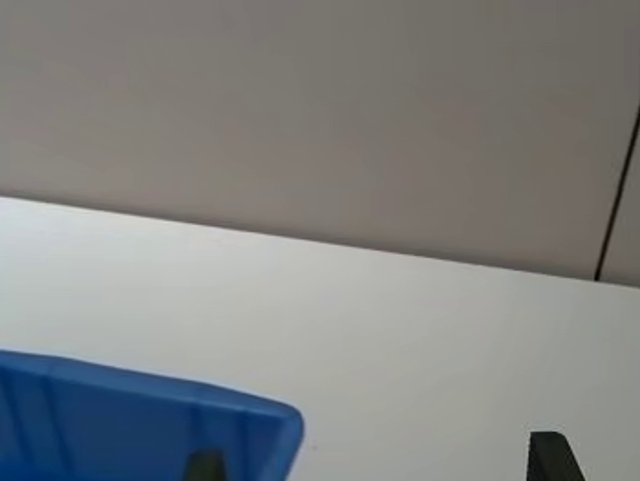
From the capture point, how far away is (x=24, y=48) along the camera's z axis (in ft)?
1.879

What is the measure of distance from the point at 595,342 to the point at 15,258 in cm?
43.0

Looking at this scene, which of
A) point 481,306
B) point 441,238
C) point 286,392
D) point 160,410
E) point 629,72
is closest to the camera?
point 160,410

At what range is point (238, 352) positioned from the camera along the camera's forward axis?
18.65 inches

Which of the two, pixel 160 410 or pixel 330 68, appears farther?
pixel 330 68

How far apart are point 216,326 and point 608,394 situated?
261 millimetres

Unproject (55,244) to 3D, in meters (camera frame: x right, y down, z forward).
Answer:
(-0.206, 0.004, 0.573)

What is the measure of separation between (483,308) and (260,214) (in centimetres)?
20.0

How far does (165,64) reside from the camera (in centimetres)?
55.3

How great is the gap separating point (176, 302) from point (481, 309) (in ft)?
0.717

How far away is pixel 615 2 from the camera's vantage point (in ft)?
1.501

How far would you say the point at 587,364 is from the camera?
468 mm

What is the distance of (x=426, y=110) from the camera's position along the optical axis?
1.720ft

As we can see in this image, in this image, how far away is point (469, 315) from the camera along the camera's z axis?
0.509m

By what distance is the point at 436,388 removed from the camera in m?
0.447

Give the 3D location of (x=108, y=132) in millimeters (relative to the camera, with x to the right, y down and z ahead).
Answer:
(-169, -86, 594)

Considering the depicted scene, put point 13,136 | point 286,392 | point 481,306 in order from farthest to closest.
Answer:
point 13,136
point 481,306
point 286,392

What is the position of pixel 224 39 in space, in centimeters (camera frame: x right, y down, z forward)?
(-6.9, -14.5, 53.3)

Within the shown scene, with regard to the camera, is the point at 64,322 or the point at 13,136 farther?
the point at 13,136

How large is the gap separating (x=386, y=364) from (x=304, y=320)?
2.76 inches

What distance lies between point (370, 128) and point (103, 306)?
0.232m

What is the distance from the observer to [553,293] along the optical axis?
53.3 centimetres

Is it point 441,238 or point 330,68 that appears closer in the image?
point 330,68
